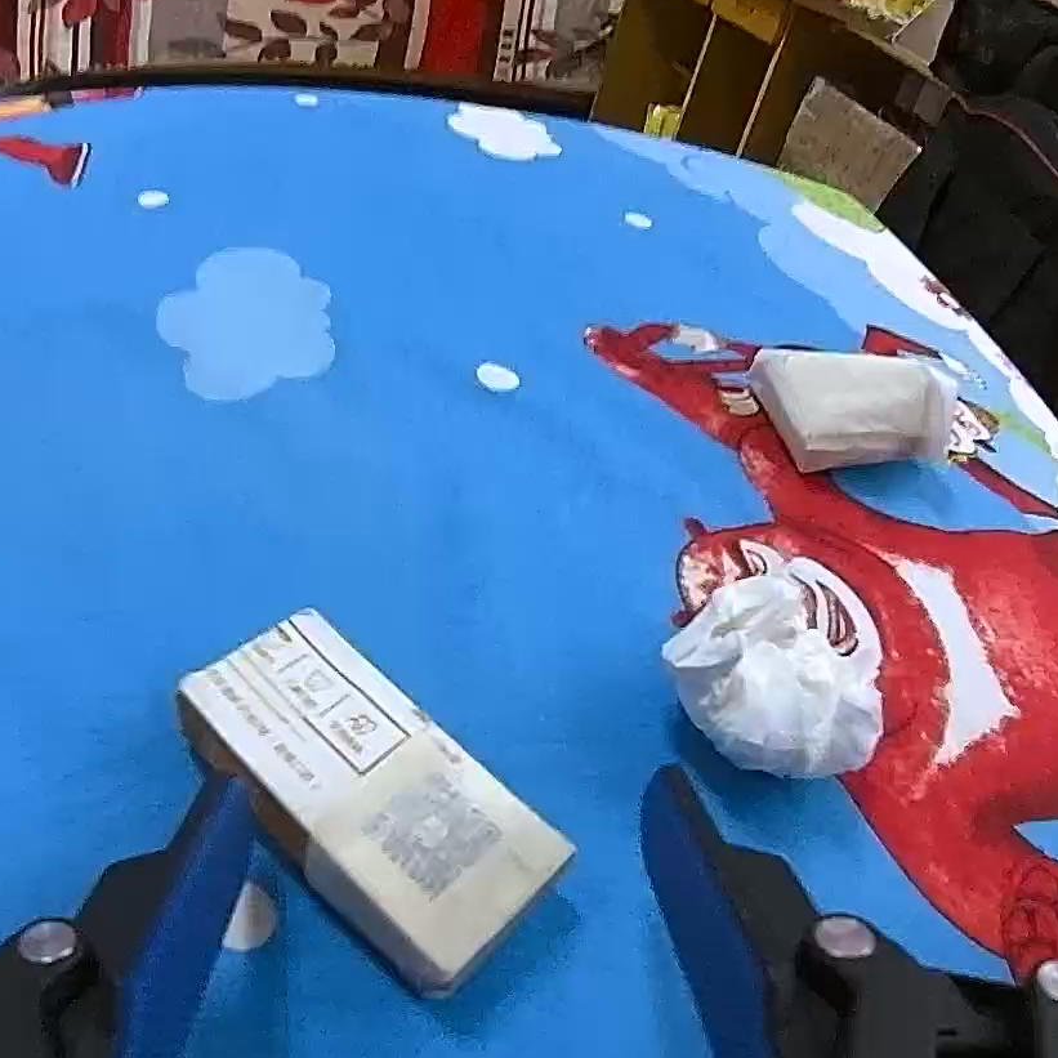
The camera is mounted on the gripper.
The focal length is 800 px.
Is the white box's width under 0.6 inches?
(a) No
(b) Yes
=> a
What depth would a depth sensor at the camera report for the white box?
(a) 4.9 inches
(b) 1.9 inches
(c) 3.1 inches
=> a
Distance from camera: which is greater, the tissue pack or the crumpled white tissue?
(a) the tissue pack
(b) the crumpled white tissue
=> a
